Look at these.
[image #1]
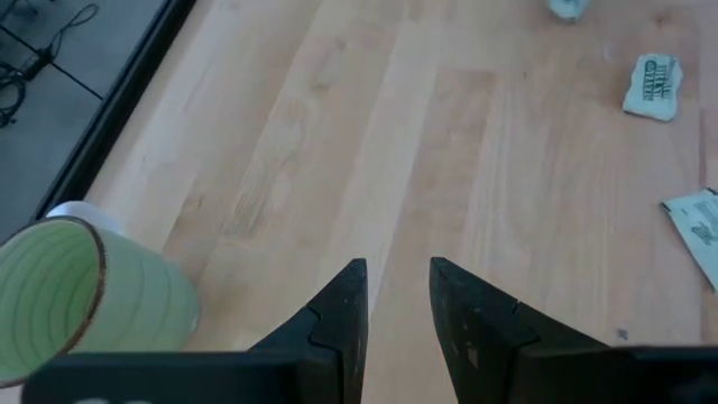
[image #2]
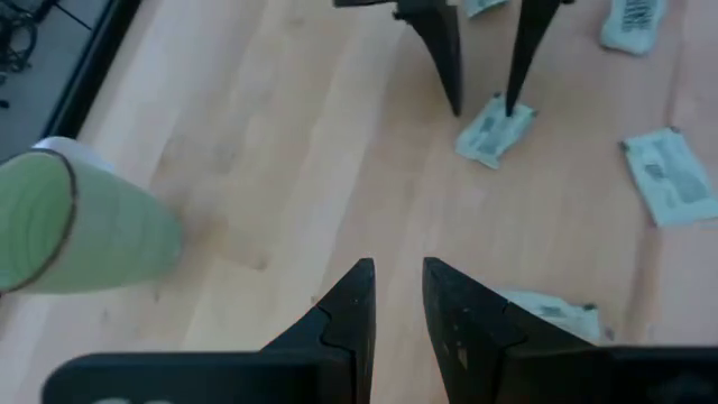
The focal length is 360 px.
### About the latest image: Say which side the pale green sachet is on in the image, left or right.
right

